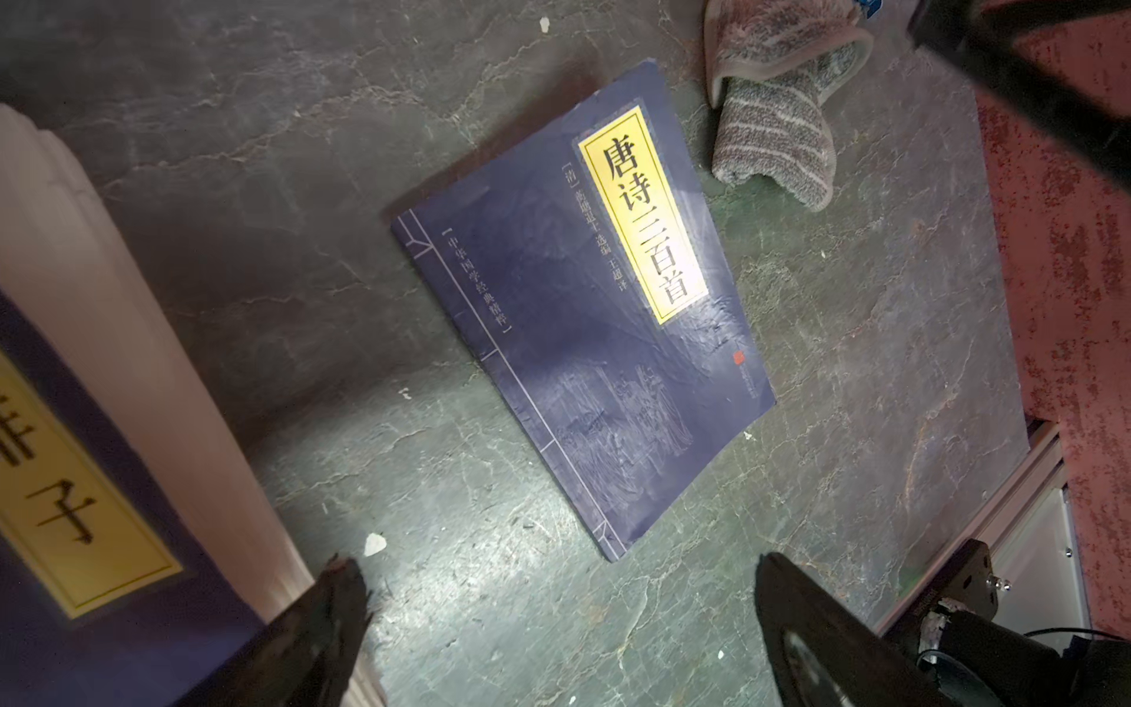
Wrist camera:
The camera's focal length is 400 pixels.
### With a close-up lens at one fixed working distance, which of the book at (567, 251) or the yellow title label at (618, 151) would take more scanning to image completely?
The book

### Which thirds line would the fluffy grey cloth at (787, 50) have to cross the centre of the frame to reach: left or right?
Left

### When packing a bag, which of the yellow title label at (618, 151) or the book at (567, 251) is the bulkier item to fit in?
The book

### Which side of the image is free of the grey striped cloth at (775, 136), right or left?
Left

